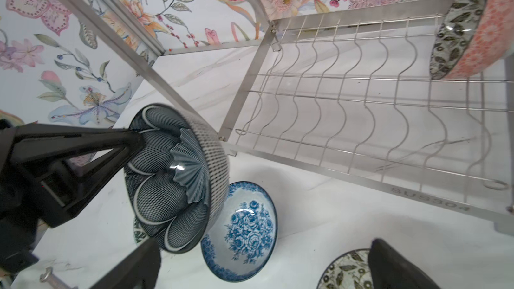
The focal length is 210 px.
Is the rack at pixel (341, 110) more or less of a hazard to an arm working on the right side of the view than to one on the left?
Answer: more
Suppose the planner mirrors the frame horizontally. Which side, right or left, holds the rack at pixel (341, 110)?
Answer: left
